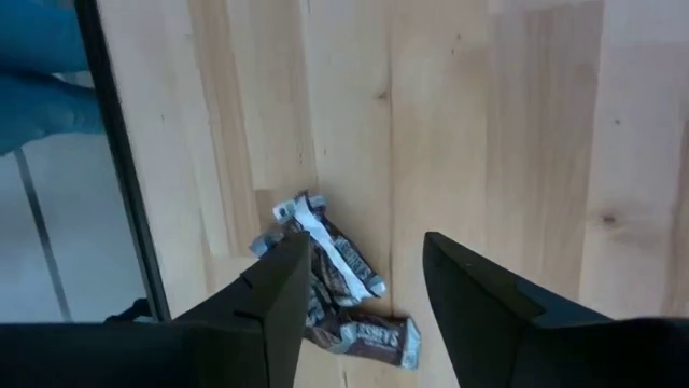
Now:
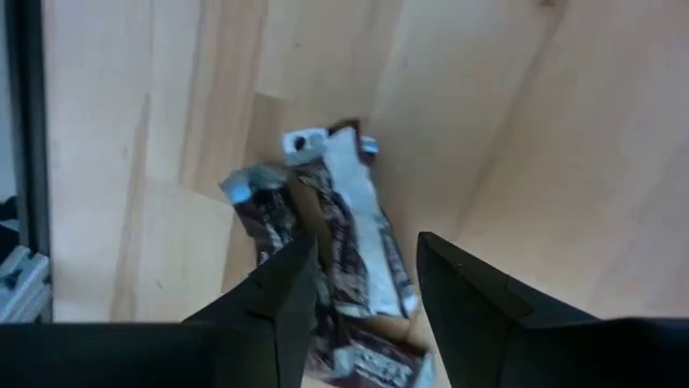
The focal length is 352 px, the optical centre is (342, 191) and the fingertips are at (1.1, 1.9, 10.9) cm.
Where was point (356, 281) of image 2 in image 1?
[340, 282]
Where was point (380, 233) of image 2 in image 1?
[340, 249]
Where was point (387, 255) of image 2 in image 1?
[349, 261]
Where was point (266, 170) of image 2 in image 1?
[272, 231]
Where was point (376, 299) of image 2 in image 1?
[354, 289]
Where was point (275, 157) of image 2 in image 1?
[275, 222]
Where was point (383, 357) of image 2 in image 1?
[378, 328]
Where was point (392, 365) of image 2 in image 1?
[385, 332]
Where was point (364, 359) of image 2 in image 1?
[366, 332]
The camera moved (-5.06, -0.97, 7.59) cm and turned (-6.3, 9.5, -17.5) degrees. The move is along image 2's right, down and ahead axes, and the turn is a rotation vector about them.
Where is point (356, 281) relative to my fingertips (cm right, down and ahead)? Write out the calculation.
Match in image 1: (340, 282)
Lens distortion: small
Without the rotation = (340, 282) rotated by (6.3, -9.5, 17.5) degrees = (261, 230)
Shift in x = 261 - 356 = -95 px
Pixels from centre = 261 - 342 = -81 px
Depth = (focal length * move right - pixels from centre * move ahead) / shift = (352 * (-5.06) - (-81) * 7.59) / (-95) = (-1781.12 - (-614.79)) / (-95) = -1166.33 / (-95) = 12.3 cm
Right of the camera = (x - centre x) * depth / focal length = (356 - 342) * 12.3 / 352 = 0.5 cm
Down from the camera = (y - centre y) * depth / focal length = (281 - 191) * 12.3 / 352 = 3.1 cm
From the fingertips = (right, down, depth) - fingertips = (0.5, 3.1, 12.3) - (1.1, 1.9, 10.9) = (-0.6, 1.2, 1.4) cm
Between the fingers? maybe
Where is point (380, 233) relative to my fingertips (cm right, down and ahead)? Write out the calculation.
Match in image 1: (340, 249)
Lens distortion: small
Without the rotation = (340, 249) rotated by (6.3, -9.5, 17.5) degrees = (271, 199)
Shift in x = 271 - 380 = -109 px
Pixels from centre = 271 - 342 = -71 px
Depth = (focal length * move right - pixels from centre * move ahead) / shift = (352 * (-5.06) - (-71) * 7.59) / (-109) = (-1781.12 - (-538.89)) / (-109) = -1242.23 / (-109) = 11.4 cm
Right of the camera = (x - centre x) * depth / focal length = (380 - 342) * 11.4 / 352 = 1.2 cm
Down from the camera = (y - centre y) * depth / focal length = (233 - 191) * 11.4 / 352 = 1.4 cm
From the fingertips = (right, down, depth) - fingertips = (1.2, 1.4, 11.4) - (1.1, 1.9, 10.9) = (0.1, -0.5, 0.5) cm
Between the fingers? maybe
